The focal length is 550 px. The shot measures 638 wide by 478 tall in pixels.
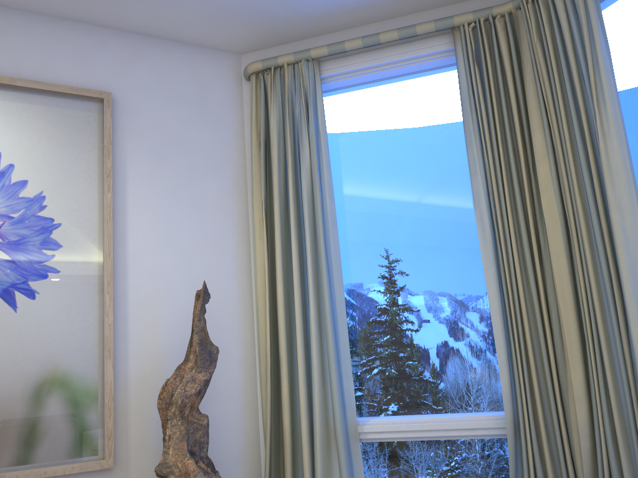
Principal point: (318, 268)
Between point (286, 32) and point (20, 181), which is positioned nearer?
point (20, 181)

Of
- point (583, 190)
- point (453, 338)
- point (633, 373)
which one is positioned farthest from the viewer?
point (453, 338)

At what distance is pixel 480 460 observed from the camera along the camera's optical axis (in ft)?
6.71

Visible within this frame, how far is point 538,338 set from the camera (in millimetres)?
2012

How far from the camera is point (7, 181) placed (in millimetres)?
2024

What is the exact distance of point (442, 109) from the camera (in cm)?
234

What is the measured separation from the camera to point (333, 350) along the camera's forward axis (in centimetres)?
217

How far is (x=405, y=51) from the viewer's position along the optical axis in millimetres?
2334

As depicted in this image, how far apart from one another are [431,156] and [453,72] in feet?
1.24

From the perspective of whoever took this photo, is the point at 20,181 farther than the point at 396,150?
No

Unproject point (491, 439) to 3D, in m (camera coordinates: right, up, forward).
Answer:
(0.64, -0.63, 2.05)

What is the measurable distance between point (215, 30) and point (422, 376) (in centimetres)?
170

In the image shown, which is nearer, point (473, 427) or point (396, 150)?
point (473, 427)

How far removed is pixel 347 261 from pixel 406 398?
616mm

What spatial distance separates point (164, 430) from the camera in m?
1.96

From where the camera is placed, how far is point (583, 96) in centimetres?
192

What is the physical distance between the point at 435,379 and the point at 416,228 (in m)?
0.62

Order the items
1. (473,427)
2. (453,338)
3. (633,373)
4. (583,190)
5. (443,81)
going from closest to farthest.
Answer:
(633,373)
(583,190)
(473,427)
(453,338)
(443,81)

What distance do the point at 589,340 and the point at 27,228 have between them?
202 cm

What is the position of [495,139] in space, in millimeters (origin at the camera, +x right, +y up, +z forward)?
(686, 503, 2142)

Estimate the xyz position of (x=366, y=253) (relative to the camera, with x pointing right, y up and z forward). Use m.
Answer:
(0.20, 0.07, 2.35)

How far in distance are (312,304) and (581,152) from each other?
1.12 m

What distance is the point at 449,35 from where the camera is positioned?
2.29m
